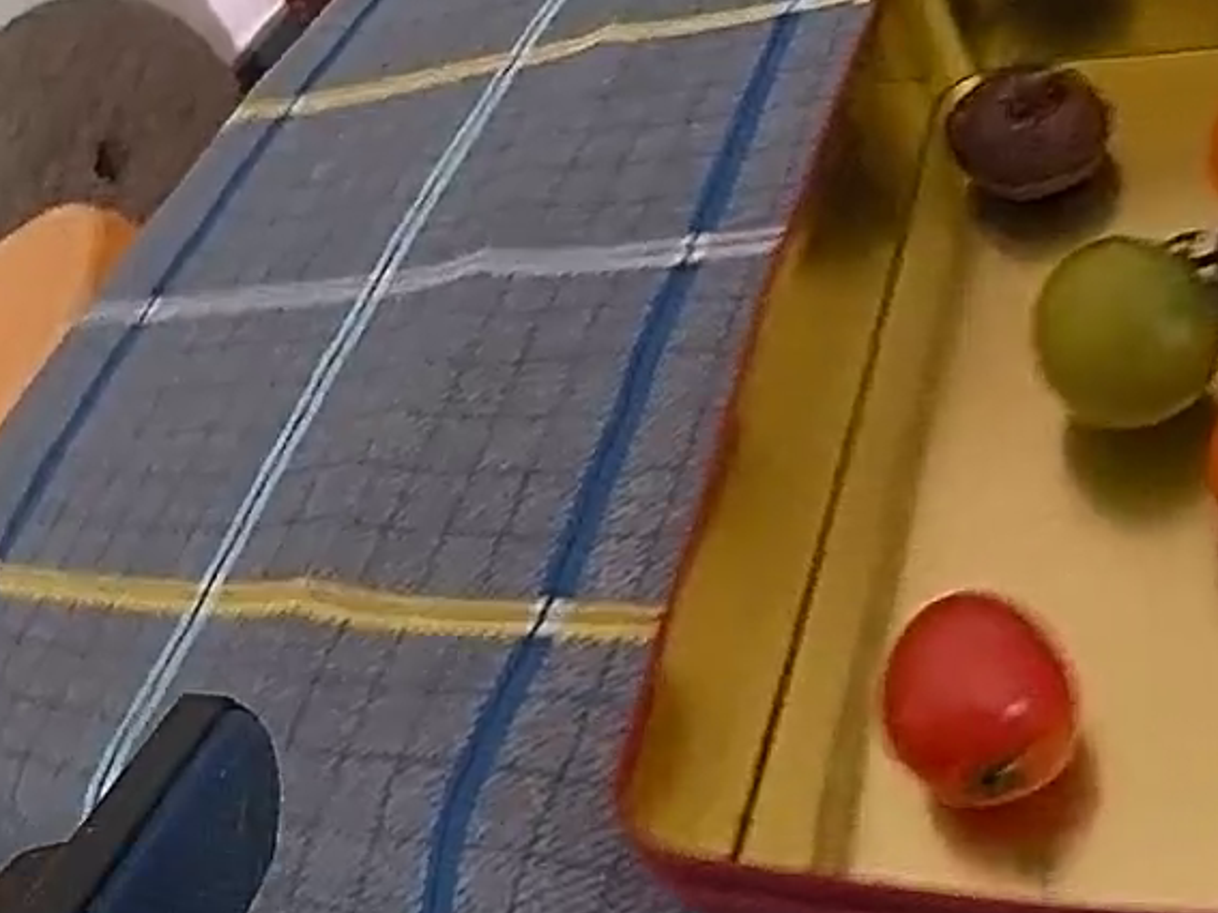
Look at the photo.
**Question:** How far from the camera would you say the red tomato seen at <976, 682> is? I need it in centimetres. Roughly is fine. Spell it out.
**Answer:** nineteen centimetres

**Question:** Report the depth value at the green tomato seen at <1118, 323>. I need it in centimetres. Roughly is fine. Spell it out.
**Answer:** twenty-three centimetres

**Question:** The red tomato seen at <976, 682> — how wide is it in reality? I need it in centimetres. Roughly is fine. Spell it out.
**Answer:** three centimetres

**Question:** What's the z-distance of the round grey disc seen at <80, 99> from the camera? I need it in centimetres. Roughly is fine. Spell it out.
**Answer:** one hundred forty-eight centimetres

